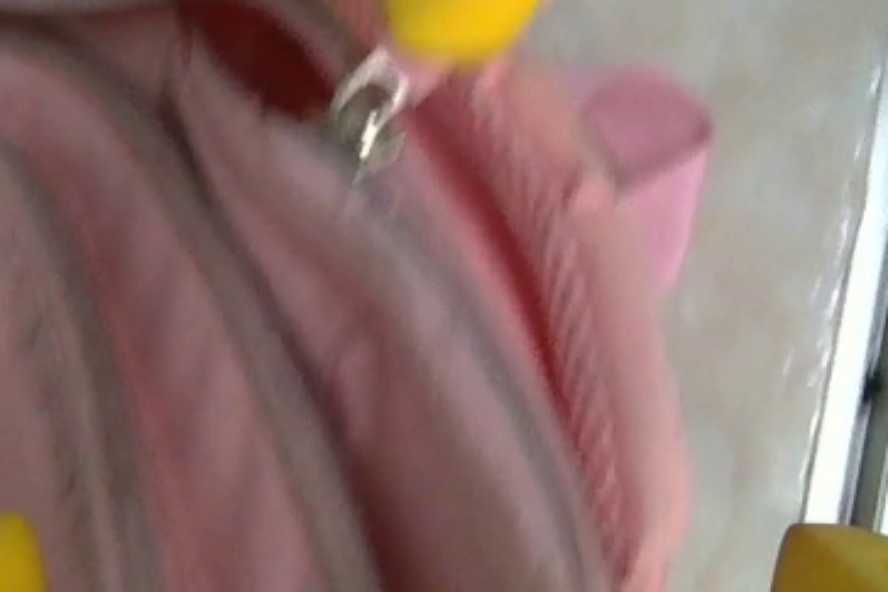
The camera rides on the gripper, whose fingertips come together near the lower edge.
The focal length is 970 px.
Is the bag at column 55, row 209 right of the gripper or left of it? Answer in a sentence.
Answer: Relative to the end effector, the bag at column 55, row 209 falls on the left.
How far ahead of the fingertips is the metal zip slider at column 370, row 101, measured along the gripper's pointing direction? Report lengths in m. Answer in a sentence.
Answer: The remaining forward travel before the fingers are even with the metal zip slider at column 370, row 101 is 0.063 metres.
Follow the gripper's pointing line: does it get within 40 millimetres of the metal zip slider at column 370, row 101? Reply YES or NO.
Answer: YES
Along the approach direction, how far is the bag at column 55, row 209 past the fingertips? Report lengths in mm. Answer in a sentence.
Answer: Along the tool axis, the bag at column 55, row 209 sits beyond the tool tip by 93 millimetres.
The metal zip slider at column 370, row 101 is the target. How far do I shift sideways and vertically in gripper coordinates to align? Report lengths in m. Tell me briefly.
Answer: Move 0.005 metres to the left and 0.026 metres up.
